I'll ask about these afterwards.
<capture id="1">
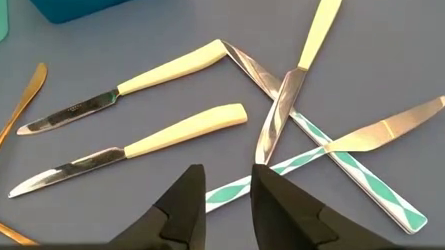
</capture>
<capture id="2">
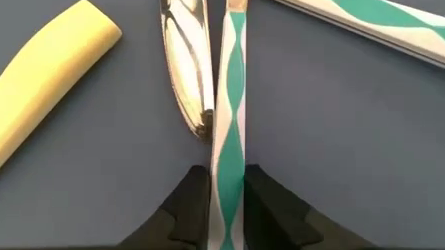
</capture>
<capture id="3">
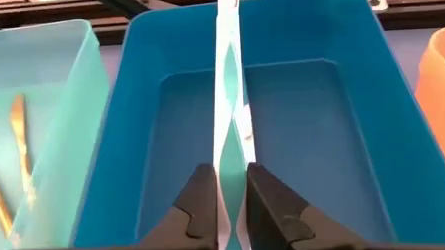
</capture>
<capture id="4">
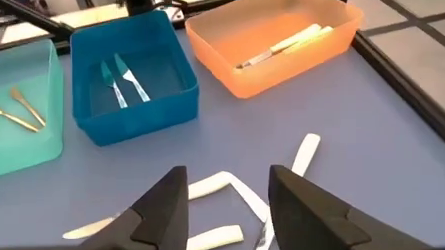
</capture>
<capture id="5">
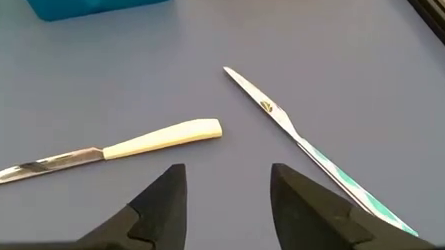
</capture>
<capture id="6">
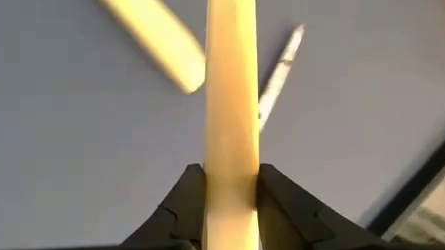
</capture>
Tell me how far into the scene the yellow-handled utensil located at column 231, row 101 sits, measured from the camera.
9.1 centimetres
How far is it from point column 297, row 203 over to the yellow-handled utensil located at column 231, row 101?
3.2 centimetres
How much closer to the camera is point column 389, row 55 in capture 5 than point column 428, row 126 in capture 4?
8.1 centimetres
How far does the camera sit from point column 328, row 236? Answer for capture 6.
6.4 centimetres
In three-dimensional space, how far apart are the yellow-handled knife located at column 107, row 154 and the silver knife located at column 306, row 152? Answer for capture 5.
18.1 centimetres
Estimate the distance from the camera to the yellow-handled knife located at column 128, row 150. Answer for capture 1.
27.5 centimetres
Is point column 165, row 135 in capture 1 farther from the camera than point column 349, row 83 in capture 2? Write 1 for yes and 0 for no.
1
